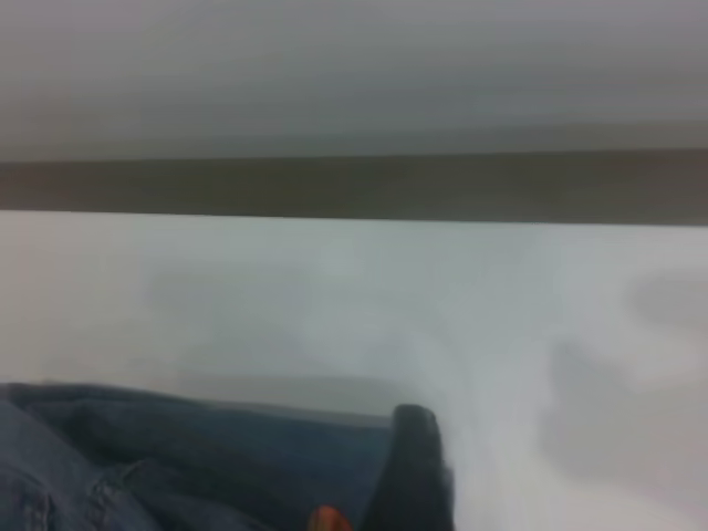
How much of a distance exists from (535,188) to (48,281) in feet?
1.032

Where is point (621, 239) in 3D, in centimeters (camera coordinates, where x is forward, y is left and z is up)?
(35.1, -14.1, 1.6)

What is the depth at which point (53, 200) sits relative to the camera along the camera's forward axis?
475mm

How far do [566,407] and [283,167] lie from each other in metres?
0.227

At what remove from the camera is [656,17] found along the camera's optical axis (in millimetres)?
314

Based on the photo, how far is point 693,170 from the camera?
1.201 ft

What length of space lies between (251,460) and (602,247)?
0.219m

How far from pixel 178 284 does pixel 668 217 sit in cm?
28.4

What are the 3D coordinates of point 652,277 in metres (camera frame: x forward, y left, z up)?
(0.344, -0.154, -0.003)

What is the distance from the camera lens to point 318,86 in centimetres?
39.7

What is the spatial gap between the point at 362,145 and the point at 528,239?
124 millimetres

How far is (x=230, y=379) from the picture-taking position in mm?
398

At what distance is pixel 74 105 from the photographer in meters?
0.449

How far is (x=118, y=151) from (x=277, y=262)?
0.159m

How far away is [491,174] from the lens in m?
0.399

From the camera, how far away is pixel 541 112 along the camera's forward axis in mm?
385

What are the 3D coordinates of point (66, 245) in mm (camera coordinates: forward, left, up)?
(446, 185, 17)

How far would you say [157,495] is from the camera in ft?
1.207
